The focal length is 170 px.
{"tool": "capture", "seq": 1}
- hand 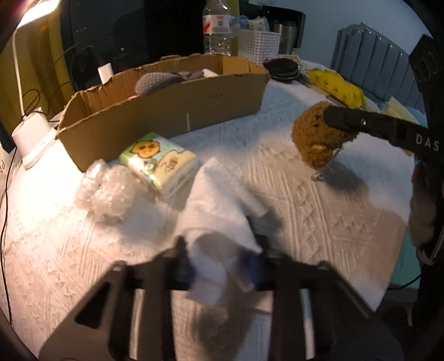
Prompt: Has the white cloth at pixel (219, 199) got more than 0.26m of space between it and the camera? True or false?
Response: False.

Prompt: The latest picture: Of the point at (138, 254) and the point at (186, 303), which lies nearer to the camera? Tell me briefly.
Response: The point at (186, 303) is closer to the camera.

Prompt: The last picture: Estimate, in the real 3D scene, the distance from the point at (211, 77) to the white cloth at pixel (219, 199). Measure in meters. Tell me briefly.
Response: Approximately 0.123m.

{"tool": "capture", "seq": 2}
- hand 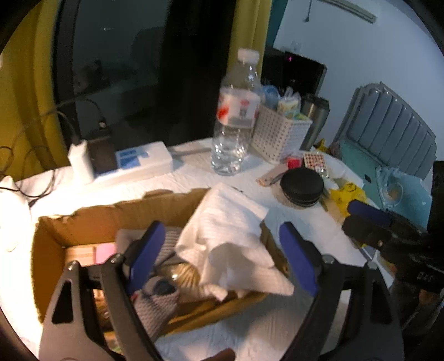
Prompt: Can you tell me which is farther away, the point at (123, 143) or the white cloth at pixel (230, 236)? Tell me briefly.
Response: The point at (123, 143) is the farther one.

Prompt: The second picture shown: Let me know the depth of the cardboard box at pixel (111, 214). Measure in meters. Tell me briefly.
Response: Roughly 0.156m.

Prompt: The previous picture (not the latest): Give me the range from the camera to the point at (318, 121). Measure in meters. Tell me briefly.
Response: The camera is 0.129m from the point at (318, 121).

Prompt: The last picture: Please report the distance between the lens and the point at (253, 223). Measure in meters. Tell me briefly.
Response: Approximately 0.158m.

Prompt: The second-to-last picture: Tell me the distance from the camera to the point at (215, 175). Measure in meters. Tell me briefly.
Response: Depth: 0.128m.

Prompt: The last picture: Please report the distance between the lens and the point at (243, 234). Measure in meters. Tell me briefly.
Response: 0.137m.

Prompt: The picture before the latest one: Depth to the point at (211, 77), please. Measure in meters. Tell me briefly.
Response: Close to 0.150m.

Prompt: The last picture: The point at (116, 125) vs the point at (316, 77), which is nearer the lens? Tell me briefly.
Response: The point at (116, 125) is the nearer one.

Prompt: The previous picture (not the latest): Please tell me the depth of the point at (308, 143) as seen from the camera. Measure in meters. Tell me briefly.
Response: 0.132m or so.

